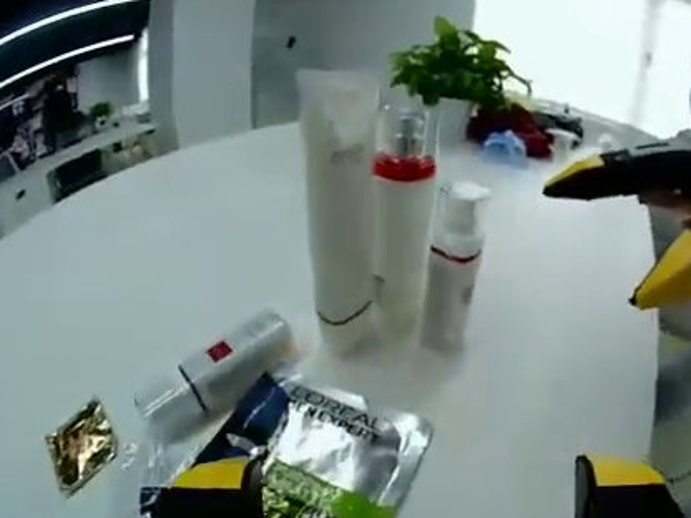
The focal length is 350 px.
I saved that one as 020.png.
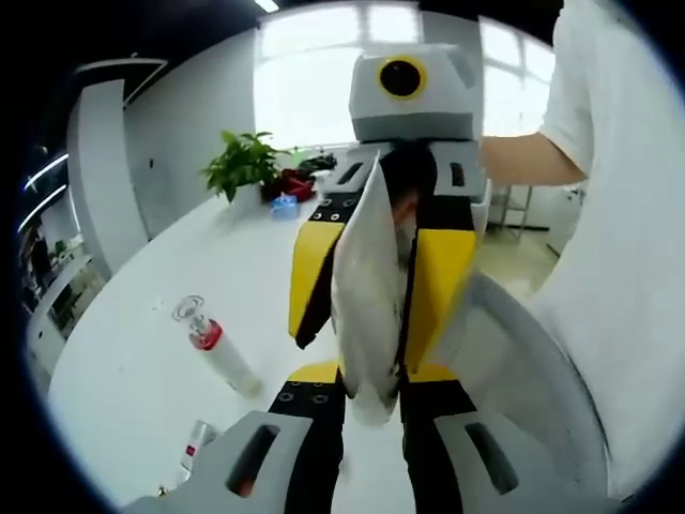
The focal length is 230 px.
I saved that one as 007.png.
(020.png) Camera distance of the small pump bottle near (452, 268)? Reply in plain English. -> Depth: 20.9 cm.
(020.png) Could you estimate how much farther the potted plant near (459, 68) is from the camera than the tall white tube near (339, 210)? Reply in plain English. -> Close to 60.2 cm.
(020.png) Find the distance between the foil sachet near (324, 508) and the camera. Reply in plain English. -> Around 14.8 cm.
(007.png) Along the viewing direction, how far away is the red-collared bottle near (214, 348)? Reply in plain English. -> 19.6 cm, roughly.
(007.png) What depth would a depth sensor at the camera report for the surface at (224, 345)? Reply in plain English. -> I'd estimate 21.1 cm.
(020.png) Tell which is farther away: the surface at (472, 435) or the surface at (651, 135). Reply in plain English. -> The surface at (651, 135) lies farther out.
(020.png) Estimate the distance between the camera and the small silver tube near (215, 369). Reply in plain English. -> Estimated at 20.6 cm.
